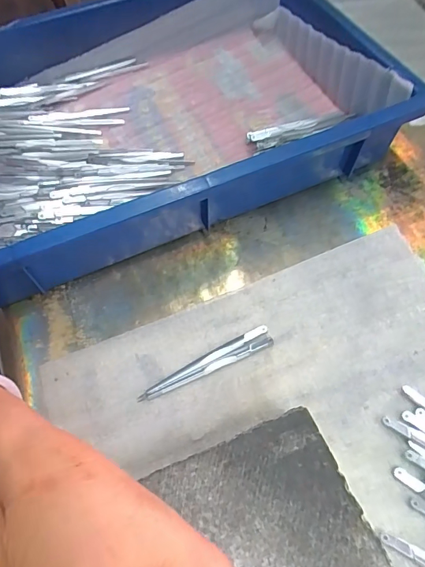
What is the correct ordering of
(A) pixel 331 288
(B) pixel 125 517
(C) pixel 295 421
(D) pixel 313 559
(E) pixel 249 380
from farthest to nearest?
(A) pixel 331 288 → (E) pixel 249 380 → (C) pixel 295 421 → (D) pixel 313 559 → (B) pixel 125 517

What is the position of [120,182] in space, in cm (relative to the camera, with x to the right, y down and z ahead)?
(-8.6, -9.4, 38.9)

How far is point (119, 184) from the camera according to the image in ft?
1.274

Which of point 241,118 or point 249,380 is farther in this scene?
point 241,118

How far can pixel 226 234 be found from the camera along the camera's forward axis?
0.380 metres

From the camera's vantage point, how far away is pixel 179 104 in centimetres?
45.8

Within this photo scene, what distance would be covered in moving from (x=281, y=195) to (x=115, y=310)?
0.184 metres

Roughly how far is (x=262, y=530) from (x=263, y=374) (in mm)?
115

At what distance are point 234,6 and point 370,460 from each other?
498mm

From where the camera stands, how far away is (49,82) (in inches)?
18.29

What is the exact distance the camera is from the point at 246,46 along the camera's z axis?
20.00 inches

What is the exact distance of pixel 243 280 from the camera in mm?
358

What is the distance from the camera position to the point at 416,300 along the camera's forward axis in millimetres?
340

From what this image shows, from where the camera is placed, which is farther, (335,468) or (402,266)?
(402,266)

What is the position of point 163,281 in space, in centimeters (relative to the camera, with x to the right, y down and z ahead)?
(-4.2, -0.2, 36.1)

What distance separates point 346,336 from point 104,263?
0.208 metres

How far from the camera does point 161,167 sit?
16.06 inches

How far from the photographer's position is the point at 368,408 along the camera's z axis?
0.300m

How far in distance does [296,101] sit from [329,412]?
333mm

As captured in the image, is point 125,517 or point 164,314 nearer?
point 125,517

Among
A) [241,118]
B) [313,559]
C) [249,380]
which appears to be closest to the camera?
[313,559]

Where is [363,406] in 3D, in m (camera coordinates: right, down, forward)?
(0.108, 0.088, 0.301)

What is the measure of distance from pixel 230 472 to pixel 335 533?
2.38 inches
